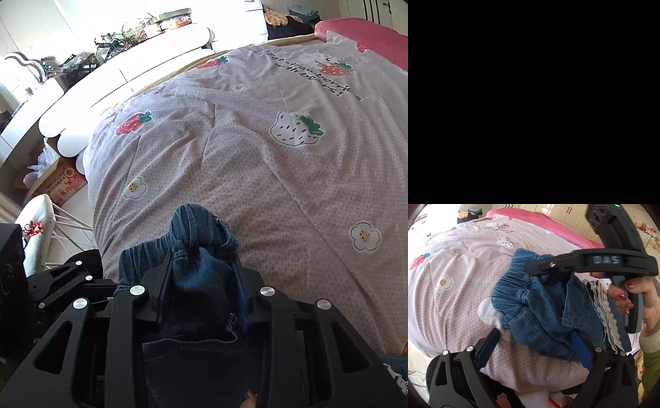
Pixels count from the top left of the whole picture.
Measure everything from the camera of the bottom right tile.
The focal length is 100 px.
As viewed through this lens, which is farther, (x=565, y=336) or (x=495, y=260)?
(x=495, y=260)

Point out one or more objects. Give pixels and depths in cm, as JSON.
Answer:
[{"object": "pink strawberry-print bedspread", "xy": [455, 285], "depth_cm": 11.4}]

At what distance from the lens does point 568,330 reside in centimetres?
9.1

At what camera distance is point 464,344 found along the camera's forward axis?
90mm

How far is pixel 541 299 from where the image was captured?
0.293 feet

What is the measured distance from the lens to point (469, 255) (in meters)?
0.16

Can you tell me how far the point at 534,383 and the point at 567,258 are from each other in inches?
6.18

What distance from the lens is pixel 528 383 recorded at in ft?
0.33

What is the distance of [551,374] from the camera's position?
0.11m

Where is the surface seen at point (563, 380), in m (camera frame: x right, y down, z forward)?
(0.049, 0.124, 0.116)

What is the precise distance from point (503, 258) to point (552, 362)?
0.23 m

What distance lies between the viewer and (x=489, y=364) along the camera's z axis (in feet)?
0.30

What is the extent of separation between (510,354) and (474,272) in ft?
0.47

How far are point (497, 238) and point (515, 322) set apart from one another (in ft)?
0.97

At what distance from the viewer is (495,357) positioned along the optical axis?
96mm

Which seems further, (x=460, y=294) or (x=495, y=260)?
(x=495, y=260)

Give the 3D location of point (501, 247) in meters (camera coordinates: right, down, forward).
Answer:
(-0.089, -0.155, 0.220)

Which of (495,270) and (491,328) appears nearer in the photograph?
(491,328)
